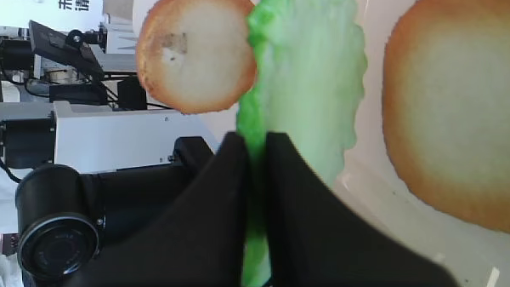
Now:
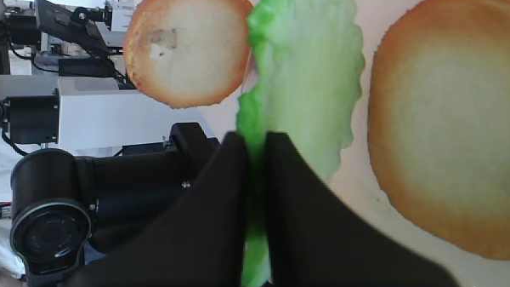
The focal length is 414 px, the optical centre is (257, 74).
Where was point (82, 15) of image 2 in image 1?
[76, 38]
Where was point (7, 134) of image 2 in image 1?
[2, 158]
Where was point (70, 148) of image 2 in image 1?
hidden
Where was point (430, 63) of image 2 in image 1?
[442, 49]
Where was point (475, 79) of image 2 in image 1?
[488, 60]
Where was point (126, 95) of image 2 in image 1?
[123, 115]
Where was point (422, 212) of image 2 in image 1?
[442, 195]
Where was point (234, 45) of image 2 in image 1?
[241, 50]
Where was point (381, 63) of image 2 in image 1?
[393, 54]
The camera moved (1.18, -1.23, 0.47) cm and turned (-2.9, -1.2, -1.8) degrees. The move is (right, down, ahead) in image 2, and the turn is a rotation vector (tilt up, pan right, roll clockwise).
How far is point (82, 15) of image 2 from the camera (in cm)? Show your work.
In image 1: (76, 38)
Lens distortion: small
Without the rotation = (76, 38) rotated by (2.9, 1.2, 1.8) degrees = (87, 12)
Parallax in x = 87 - 82 = 5 px, too small to triangulate
Depth ~ 111.6 cm
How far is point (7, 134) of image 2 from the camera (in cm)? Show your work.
In image 1: (2, 158)
Lens distortion: small
Without the rotation = (2, 158) rotated by (2.9, 1.2, 1.8) degrees = (14, 128)
Parallax in x = 14 - 7 = 7 px, too small to triangulate
Depth ~ 83.7 cm
